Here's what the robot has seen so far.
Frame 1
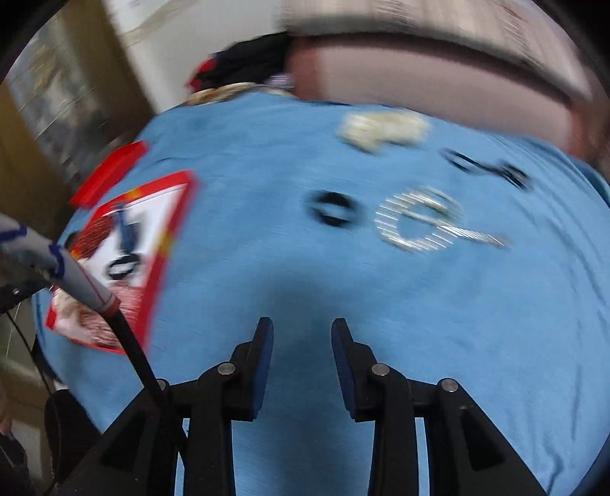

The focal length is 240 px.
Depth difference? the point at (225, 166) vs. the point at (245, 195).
Approximately 2.1 inches.
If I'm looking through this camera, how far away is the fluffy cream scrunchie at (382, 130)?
Somewhere near 10.6 inches.
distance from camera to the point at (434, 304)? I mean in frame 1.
Roughly 6.5 inches.
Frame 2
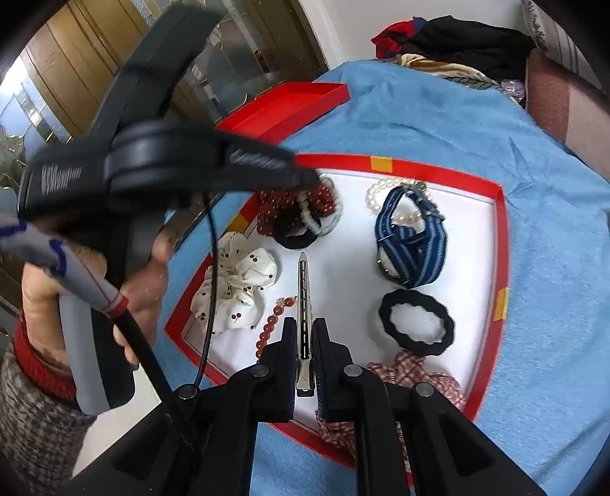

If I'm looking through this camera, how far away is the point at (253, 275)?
7.8 inches or so.
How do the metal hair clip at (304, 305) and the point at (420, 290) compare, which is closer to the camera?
The metal hair clip at (304, 305) is closer to the camera.
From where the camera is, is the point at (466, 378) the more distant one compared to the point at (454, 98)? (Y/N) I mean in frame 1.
N
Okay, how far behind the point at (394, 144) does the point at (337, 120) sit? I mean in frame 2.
Looks like 3.4 inches.
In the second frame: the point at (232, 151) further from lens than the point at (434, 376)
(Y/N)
N
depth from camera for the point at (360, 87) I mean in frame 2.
15.0 inches from the camera.
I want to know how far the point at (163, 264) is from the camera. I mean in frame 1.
Depth: 9.1 inches.
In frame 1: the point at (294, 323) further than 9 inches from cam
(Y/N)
N
